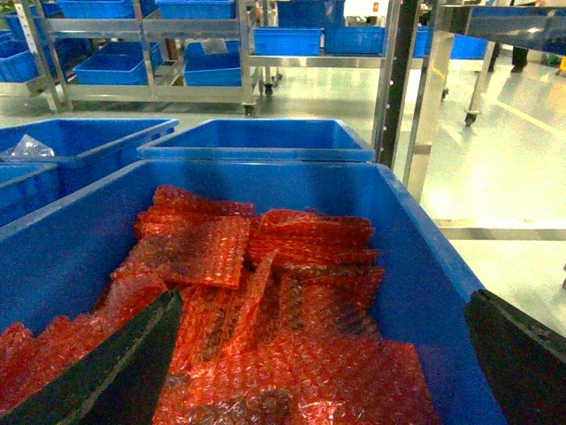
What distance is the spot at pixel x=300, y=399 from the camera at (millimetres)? 211 millimetres
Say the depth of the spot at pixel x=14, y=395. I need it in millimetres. 212 millimetres
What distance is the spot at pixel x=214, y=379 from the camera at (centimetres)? 23.5 centimetres
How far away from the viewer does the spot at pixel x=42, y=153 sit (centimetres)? 75.9 centimetres
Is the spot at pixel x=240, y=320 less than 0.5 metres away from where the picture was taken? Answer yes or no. Yes
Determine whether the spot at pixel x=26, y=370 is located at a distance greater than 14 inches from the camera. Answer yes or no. No
